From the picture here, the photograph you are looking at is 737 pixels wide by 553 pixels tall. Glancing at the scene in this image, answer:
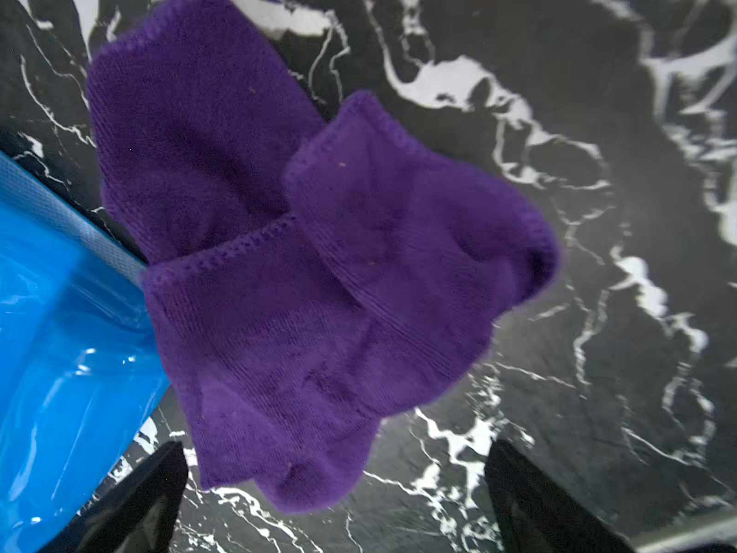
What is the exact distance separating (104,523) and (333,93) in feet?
0.41

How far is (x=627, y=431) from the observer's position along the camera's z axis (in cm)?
15.5

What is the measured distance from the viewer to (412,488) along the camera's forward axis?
171mm

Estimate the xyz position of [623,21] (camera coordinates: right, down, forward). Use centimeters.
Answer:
(7.8, -7.3, 10.5)

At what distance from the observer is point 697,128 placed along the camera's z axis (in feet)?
0.38

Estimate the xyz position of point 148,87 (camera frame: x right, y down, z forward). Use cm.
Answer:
(-7.1, -5.6, 9.3)

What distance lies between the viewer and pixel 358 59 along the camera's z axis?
0.11 m

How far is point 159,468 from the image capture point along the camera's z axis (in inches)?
2.77

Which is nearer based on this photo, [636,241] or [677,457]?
[636,241]

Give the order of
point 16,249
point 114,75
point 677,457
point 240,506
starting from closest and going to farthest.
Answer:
1. point 114,75
2. point 16,249
3. point 677,457
4. point 240,506

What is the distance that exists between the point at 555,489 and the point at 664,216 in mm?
105

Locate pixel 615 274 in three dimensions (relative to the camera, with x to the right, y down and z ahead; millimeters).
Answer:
(95, -1, 131)

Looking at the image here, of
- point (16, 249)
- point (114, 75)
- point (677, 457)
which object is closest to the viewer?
point (114, 75)

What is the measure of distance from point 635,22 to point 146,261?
19.5 cm

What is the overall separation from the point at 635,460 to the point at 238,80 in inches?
9.02

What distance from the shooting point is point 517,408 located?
0.500ft

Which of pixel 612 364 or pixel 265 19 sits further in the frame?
pixel 612 364

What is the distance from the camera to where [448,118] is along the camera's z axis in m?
0.11

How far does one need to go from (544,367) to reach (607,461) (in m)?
0.06

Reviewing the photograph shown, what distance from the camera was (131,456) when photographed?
170mm

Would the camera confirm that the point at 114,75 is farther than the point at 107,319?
No

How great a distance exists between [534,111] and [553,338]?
0.278ft

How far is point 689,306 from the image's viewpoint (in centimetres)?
13.5
